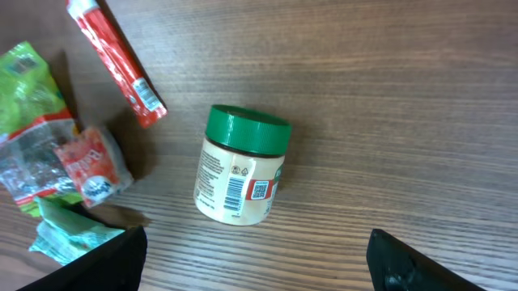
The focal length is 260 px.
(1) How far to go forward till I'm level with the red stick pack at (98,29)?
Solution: Approx. 212 mm.
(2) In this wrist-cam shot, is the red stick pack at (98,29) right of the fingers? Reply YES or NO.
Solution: NO
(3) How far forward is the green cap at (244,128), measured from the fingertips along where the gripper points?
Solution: About 96 mm.
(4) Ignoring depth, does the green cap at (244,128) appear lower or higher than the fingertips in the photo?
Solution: Higher.
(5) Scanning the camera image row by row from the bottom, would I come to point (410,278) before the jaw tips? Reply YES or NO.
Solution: YES.
